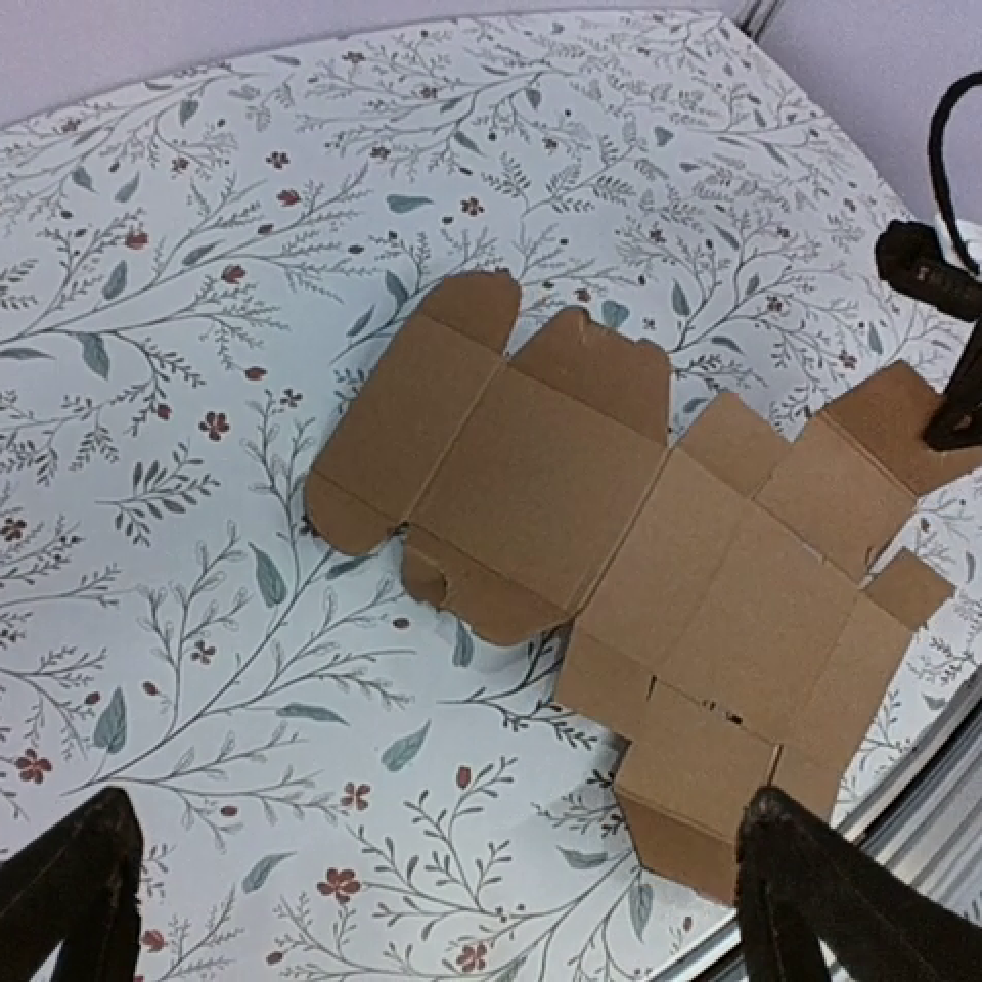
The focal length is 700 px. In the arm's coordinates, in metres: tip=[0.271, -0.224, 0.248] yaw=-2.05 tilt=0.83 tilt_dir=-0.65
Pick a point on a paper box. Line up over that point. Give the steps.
Paper box: pixel (649, 553)
Going straight down, the gripper lands at: (348, 776)
Error right in the image: about 0.145 m
Error up in the image: about 0.109 m
Image right, in the arm's axes = (cos(yaw), sin(yaw)) = (cos(-2.05), sin(-2.05)) = (-0.461, -0.887)
Image up, in the arm's axes = (-sin(yaw), cos(yaw)) = (0.887, -0.461)
Move = error right * image right + error up * image up = 0.145 * (-0.461, -0.887) + 0.109 * (0.887, -0.461) = (0.030, -0.179) m
Goal = tip + move = (0.271, -0.224) + (0.030, -0.179) = (0.301, -0.403) m
Length of the move = sqrt(0.030^2 + (-0.179)^2) = 0.181 m
Lined up before the move (within 0.02 m)? 0.181 >= 0.02, so no
